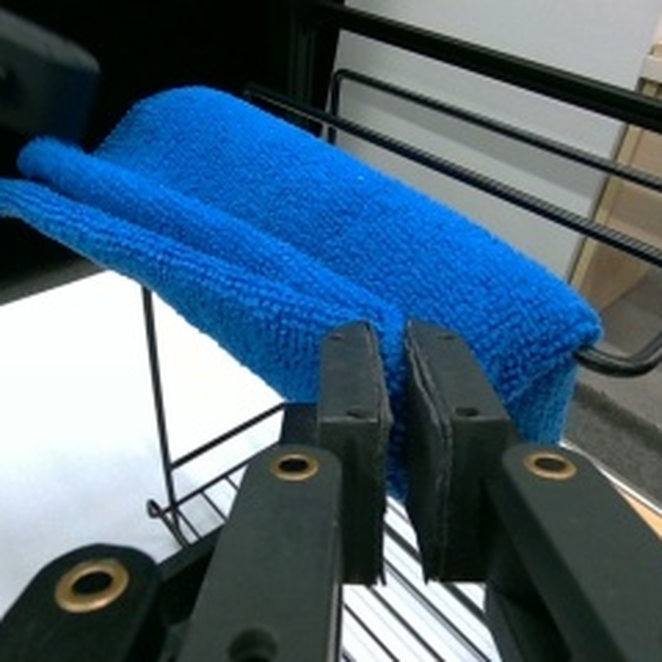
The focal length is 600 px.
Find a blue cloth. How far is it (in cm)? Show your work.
Location: (282, 241)
Opposite edges: (238, 356), (368, 168)
Span in the image = sqrt((368 - 238)**2 + (356 - 168)**2) = 229 px
Actual span ~ 5.1 cm
Depth = focal length * actual span / span in the image = 600 * 5.1 / 229 = 13.4 cm
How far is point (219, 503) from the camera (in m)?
0.390
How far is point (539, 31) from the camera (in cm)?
126.1
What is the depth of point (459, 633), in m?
0.338
